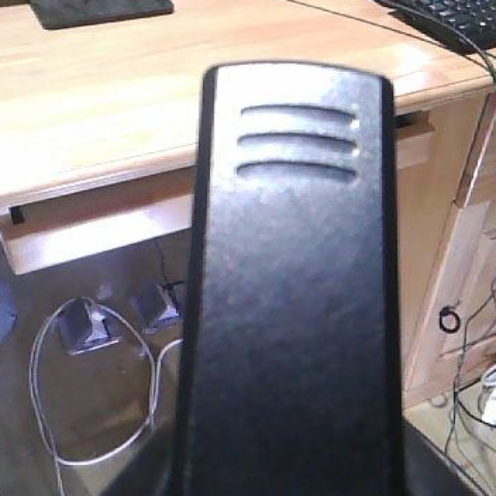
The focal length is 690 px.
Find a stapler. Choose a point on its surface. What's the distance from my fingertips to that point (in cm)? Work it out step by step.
Where the fingertips would meet: pixel (283, 461), depth ≈ 12.0 cm
Stapler: pixel (290, 305), depth ≈ 10.0 cm
Forward = object depth - fingertip depth = 10.0 - 12.0 = -2.0 cm
Right of the fingertips ≈ 0.1 cm
Down from the fingertips ≈ -2.8 cm
Distance = sqrt(forward^2 + right^2 + down^2) = sqrt((-2.0)^2 + 0.1^2 + (-2.8)^2) = 3.4 cm
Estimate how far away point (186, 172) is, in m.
0.730
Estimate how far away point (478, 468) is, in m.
1.289
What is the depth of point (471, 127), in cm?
93.6
